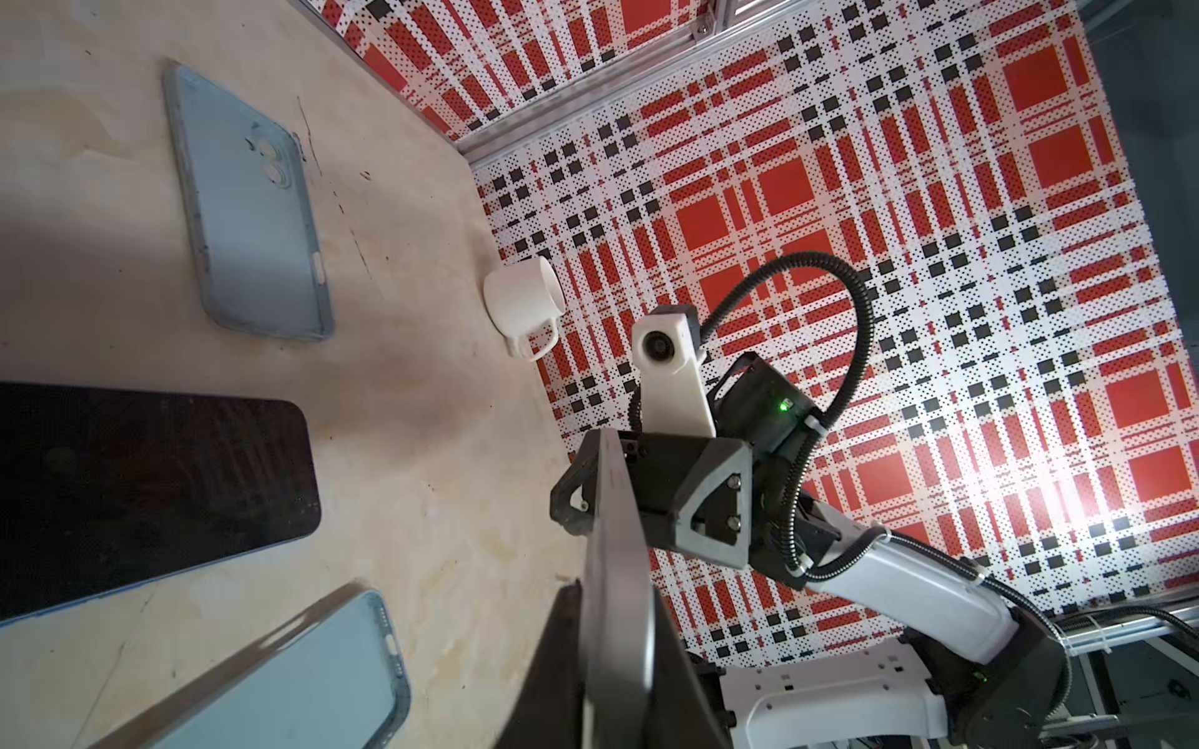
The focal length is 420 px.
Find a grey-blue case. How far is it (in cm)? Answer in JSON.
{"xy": [256, 248], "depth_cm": 25.5}
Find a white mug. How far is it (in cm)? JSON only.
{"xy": [522, 289], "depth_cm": 55.1}
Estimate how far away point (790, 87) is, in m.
0.670
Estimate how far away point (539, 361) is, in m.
0.761
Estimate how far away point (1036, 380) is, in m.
0.645
